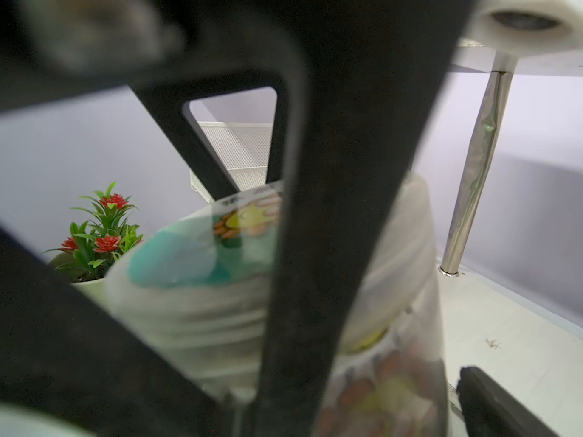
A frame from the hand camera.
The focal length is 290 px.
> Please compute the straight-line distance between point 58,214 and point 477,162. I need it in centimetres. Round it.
62 centimeters
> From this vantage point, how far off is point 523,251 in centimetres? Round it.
50 centimeters
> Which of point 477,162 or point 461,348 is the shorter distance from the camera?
Point 461,348
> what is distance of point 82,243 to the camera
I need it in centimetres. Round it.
37 centimeters
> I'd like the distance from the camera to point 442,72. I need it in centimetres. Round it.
2 centimeters
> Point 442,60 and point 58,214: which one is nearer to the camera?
Point 442,60
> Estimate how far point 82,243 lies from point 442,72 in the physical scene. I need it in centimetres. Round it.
43 centimeters
